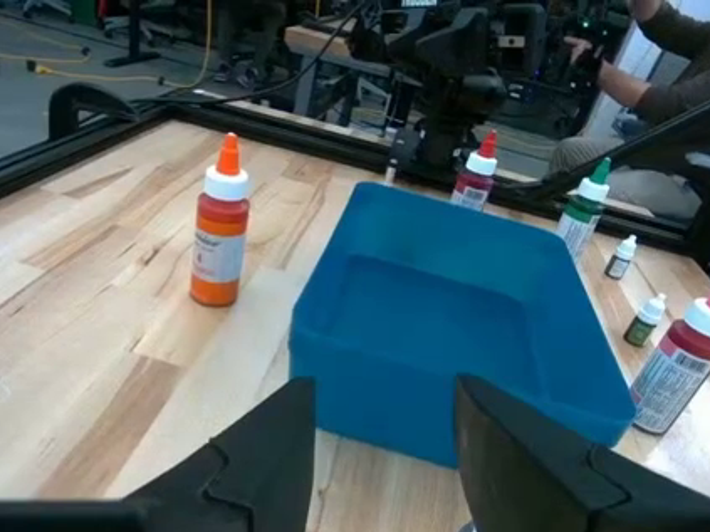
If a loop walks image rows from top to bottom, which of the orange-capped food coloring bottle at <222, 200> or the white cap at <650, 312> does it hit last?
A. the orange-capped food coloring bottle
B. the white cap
B. the white cap
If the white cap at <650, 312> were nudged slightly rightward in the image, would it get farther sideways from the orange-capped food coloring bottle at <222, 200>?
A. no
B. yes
B. yes
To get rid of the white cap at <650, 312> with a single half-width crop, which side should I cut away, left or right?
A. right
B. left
A. right
